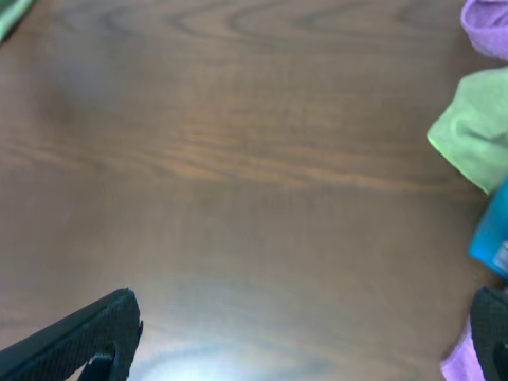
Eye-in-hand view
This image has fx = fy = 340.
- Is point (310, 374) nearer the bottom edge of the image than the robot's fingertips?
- Yes.
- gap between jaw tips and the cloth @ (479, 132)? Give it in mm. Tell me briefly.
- Distance from the claw tips to the cloth @ (479, 132) is estimated at 335 millimetres.
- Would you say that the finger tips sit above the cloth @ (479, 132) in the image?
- No.
